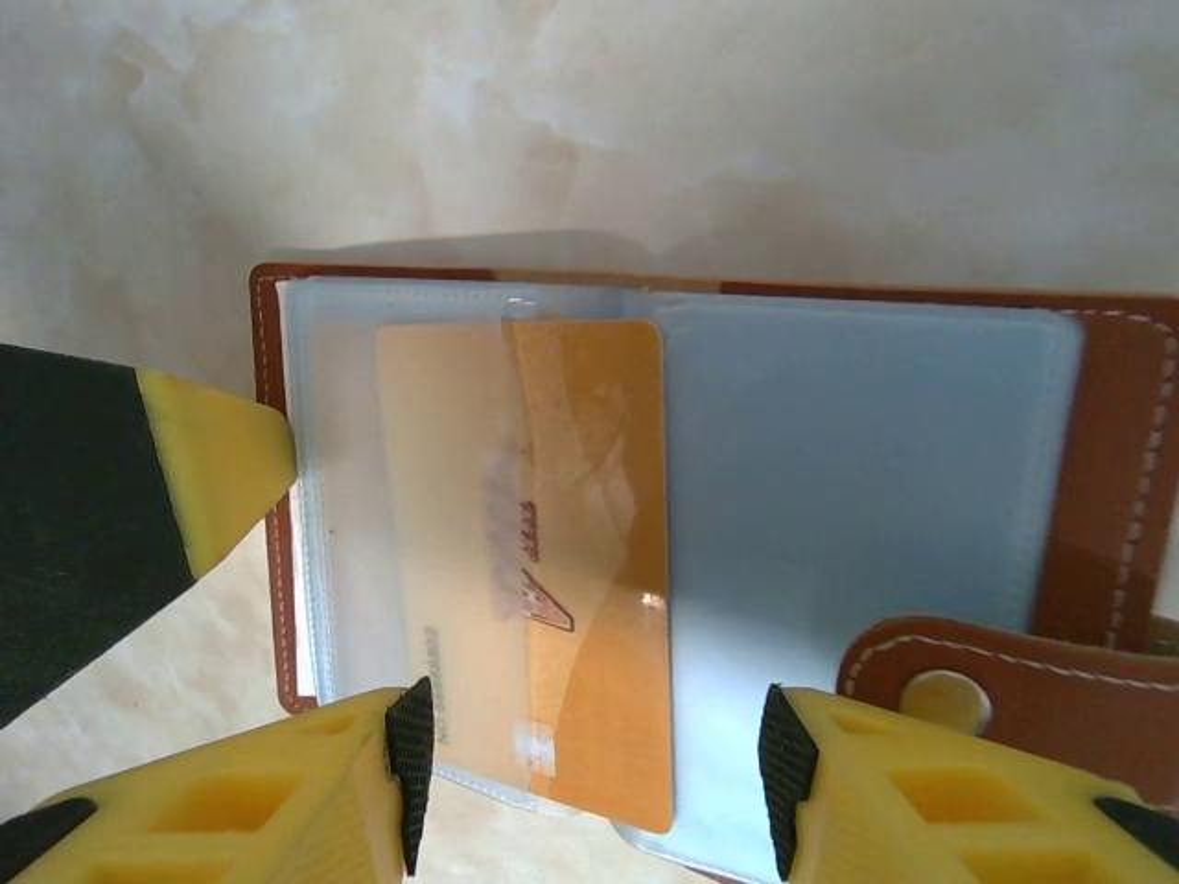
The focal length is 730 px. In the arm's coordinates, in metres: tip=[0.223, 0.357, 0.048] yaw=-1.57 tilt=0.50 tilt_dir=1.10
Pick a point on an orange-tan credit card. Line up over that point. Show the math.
Orange-tan credit card: pixel (571, 553)
Going straight down, the gripper lands at: (663, 638)
Gap right in the image ≈ -0.016 m
Gap up in the image ≈ 0.012 m
Image right, in the arm's axes = (cos(yaw), sin(yaw)) = (cos(-1.57), sin(-1.57)) = (0.001, -1.000)
Image up, in the arm's axes = (-sin(yaw), cos(yaw)) = (1.000, 0.001)
Move = gap right * image right + gap up * image up = -0.016 * (0.001, -1.000) + 0.012 * (1.000, 0.001) = (0.012, 0.016) m
Target = tip + move = (0.223, 0.357) + (0.012, 0.016) = (0.235, 0.373) m
Distance to move = sqrt(0.012^2 + 0.016^2) = 0.02000 m
Lined up before moving (within 0.02 m)? 0.02000 >= 0.02, so no
